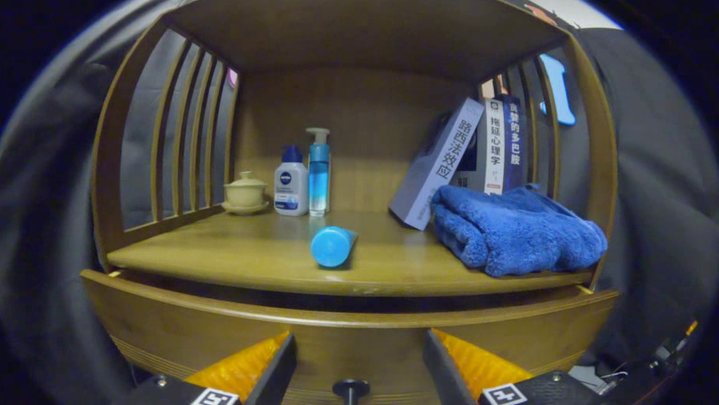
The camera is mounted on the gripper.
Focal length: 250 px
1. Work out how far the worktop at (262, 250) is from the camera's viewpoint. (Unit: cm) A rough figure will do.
Roughly 24 centimetres.
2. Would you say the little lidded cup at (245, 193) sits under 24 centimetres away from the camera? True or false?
False
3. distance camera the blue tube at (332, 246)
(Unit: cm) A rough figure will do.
It's roughly 19 centimetres from the lens.
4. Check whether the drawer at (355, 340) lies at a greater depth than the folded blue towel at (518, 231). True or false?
False
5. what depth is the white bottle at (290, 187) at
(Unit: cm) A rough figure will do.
44 centimetres from the camera.
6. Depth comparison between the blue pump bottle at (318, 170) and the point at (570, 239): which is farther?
Farther: the blue pump bottle at (318, 170)
